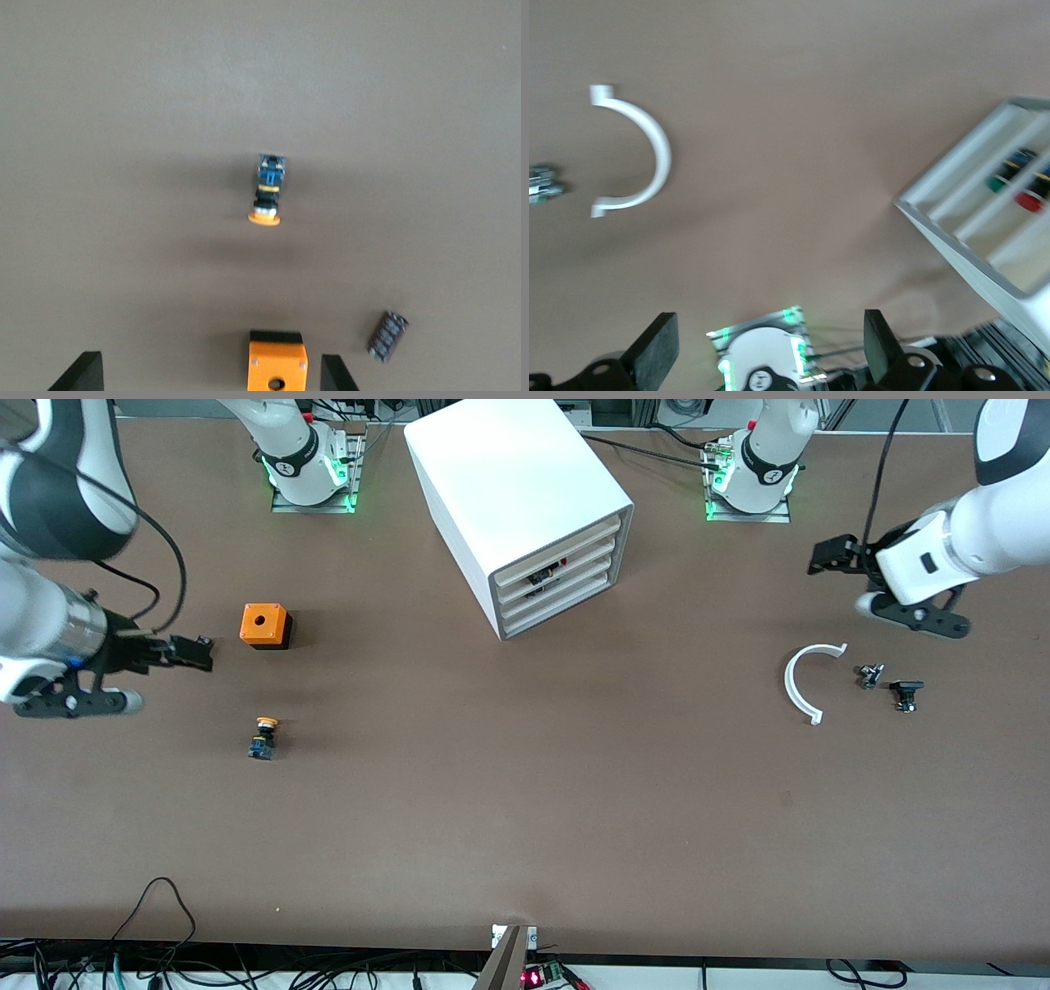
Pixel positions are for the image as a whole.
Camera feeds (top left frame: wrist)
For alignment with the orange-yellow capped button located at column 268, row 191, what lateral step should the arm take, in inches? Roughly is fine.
To line the gripper up with the orange-yellow capped button located at column 268, row 191, it needs to move 2 in to the right.
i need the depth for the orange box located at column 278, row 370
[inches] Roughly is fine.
The camera depth at the orange box located at column 278, row 370 is 18 in.
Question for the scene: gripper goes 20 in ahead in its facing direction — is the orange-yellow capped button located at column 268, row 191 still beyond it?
no
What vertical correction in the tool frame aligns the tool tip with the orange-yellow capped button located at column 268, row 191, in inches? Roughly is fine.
Looking through the wrist camera, the vertical separation between the gripper's forward line and the orange-yellow capped button located at column 268, row 191 is 3 in up.
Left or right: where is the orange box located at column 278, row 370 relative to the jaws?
To center on the orange box located at column 278, row 370, the arm must translate right.
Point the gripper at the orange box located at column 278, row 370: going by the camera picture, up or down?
To line up on the orange box located at column 278, row 370, the camera view shows the gripper should go down.
